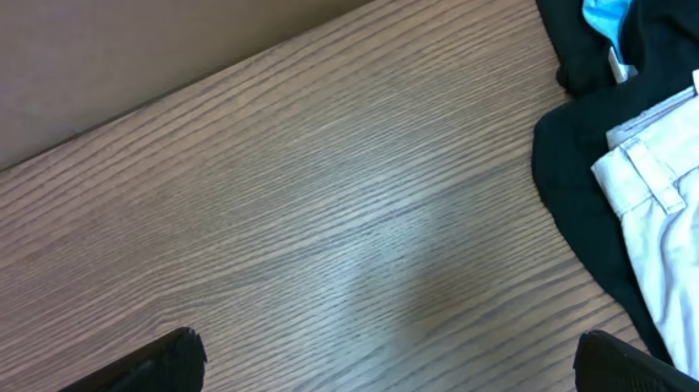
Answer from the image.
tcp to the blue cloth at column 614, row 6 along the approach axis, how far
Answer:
About 24.2 cm.
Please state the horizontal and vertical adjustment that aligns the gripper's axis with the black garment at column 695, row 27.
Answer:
Right 20.8 cm, then up 7.0 cm.
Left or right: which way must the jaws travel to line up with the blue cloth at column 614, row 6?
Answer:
Right.
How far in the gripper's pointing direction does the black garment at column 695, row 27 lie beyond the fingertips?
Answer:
About 22.4 cm.
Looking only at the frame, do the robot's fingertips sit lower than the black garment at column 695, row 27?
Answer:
Yes.
